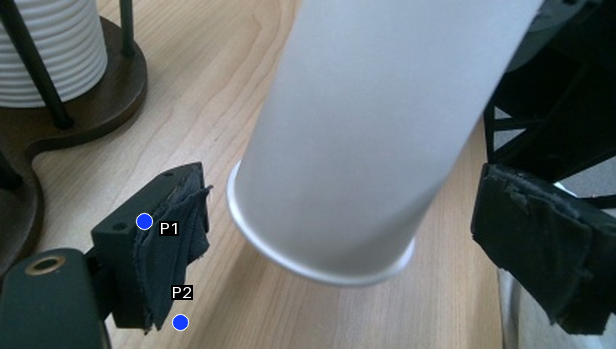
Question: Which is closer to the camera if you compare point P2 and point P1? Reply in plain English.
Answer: Should be point P1.

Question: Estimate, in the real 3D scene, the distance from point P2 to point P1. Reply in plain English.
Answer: ~105 mm

